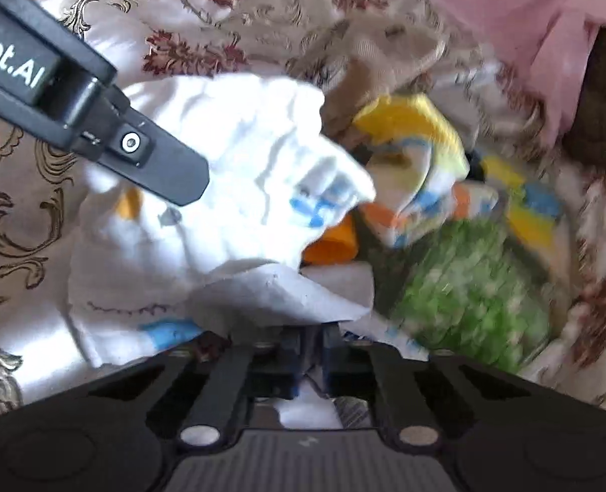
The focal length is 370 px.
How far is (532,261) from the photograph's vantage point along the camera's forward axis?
0.878 feet

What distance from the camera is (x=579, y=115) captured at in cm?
60.5

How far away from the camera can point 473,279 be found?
22.6 centimetres

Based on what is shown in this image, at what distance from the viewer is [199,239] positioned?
12.8cm

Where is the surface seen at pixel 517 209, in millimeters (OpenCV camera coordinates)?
(289, -48, 443)

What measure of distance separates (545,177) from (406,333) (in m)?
0.55

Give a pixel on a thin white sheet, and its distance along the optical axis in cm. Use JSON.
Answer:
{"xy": [285, 295], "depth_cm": 11.0}

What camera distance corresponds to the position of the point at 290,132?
13.0 centimetres

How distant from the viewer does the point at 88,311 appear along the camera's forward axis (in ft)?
0.45

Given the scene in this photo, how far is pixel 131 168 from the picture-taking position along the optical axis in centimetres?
8.0

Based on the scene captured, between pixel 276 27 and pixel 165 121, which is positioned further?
pixel 276 27

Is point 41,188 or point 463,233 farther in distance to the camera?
point 463,233

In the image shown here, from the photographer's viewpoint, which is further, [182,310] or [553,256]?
[553,256]

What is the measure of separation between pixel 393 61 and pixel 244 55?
307 mm

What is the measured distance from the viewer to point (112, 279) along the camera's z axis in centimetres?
13.3

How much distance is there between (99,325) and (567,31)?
36.88 inches

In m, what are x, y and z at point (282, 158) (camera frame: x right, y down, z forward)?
(-0.007, -0.032, 0.132)

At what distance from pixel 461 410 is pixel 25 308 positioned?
170 millimetres
